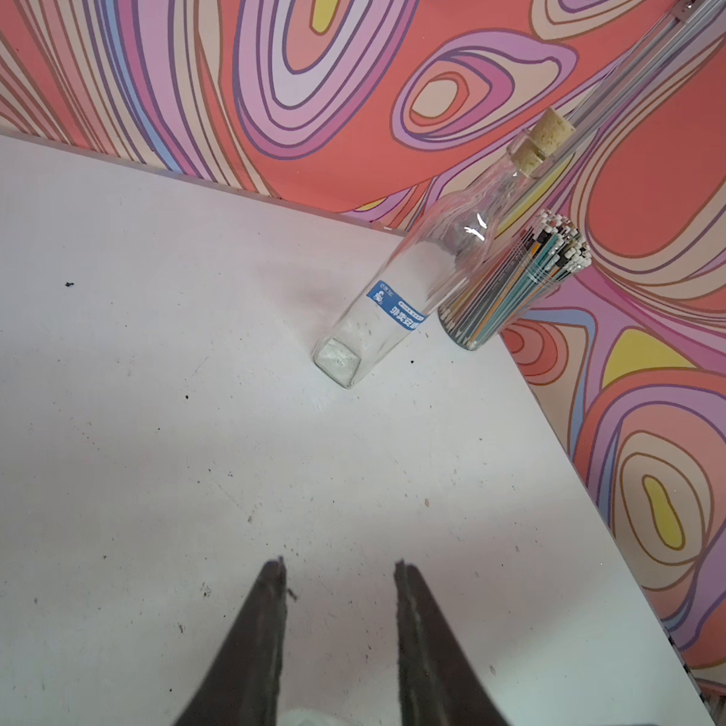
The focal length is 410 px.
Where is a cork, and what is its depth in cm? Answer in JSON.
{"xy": [552, 129], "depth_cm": 25.3}
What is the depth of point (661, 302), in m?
0.570
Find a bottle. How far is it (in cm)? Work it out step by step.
Location: (443, 248)
Edge pixels: (331, 377), (560, 115)
Size in pixels = sqrt((560 - 331)^2 + (377 - 115)^2) = 348 px
Actual size ≈ 27.2 cm
Distance = focal length * actual size / size in pixels = 410 * 27.2 / 348 = 32.0 cm
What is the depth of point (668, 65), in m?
0.567
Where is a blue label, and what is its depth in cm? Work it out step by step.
Location: (383, 296)
Edge pixels: (373, 287), (418, 325)
Size in pixels = sqrt((418 - 373)^2 + (325 - 287)^2) = 59 px
Actual size ≈ 4.9 cm
Distance = focal length * actual size / size in pixels = 410 * 4.9 / 59 = 34.1 cm
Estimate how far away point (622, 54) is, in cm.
58.2
